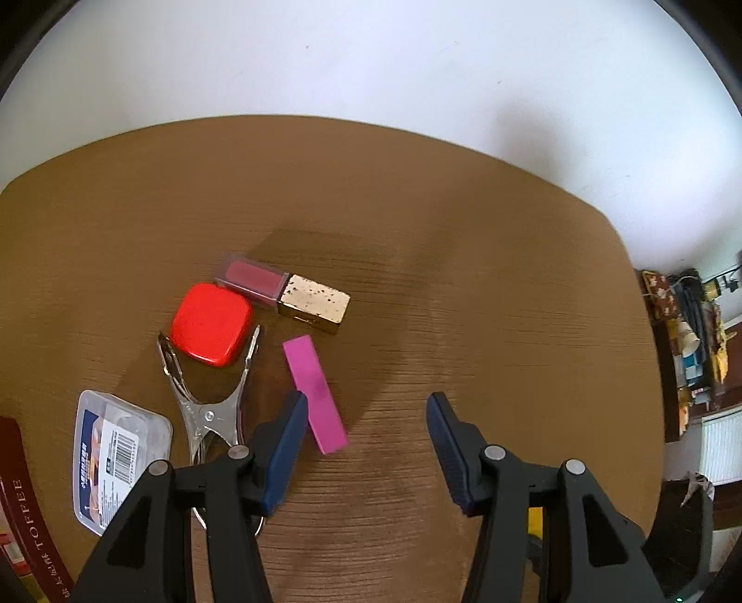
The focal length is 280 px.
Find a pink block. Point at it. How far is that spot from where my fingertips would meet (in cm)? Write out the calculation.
Where the fingertips would meet: pixel (366, 395), depth ≈ 13.1 cm
Pink block: pixel (325, 424), depth ≈ 13.1 cm
Ahead = object depth - fingertip depth = 13.1 - 13.1 = 0.0 cm
Right of the fingertips ≈ -2.0 cm
Down from the fingertips ≈ 1.5 cm
Distance = sqrt(ahead^2 + right^2 + down^2) = sqrt(0.0^2 + (-2.0)^2 + 1.5^2) = 2.5 cm
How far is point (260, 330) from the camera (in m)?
0.16
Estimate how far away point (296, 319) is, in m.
0.17
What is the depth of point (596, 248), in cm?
29.7
